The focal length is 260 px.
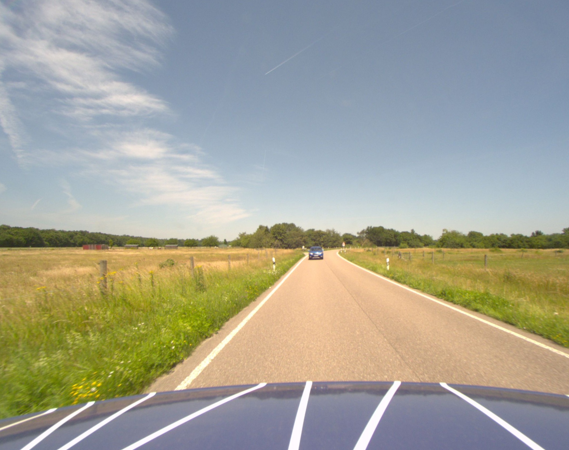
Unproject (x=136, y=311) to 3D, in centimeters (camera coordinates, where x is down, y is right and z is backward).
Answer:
(197, -328, -605)

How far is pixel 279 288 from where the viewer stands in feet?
36.3

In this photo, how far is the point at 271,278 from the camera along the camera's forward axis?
12389 mm

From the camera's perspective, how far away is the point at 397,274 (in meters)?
13.2

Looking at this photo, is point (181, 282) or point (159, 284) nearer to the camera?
point (159, 284)

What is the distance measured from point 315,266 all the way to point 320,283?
31.9 feet

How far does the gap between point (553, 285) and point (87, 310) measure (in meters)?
14.8

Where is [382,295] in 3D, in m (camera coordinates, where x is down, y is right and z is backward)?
(2.51, 3.49, -8.75)

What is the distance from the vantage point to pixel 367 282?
39.7 ft

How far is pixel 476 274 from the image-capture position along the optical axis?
14.0 m

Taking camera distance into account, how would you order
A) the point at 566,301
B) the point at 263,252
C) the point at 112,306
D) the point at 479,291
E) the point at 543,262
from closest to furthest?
the point at 112,306, the point at 566,301, the point at 479,291, the point at 543,262, the point at 263,252

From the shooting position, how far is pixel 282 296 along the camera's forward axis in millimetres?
9169

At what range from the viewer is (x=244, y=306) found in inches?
285

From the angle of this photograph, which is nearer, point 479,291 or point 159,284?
point 159,284

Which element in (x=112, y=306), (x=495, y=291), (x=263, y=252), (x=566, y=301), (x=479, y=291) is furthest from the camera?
(x=263, y=252)

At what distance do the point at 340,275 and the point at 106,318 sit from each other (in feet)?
39.6

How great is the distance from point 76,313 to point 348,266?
67.1 ft

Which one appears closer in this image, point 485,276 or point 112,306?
point 112,306

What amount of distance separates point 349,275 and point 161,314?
11411 millimetres

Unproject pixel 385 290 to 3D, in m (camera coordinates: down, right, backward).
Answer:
(2.62, 4.05, -9.77)

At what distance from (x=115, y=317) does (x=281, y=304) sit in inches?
162

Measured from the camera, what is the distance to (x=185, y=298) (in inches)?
320

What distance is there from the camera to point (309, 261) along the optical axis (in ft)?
94.8
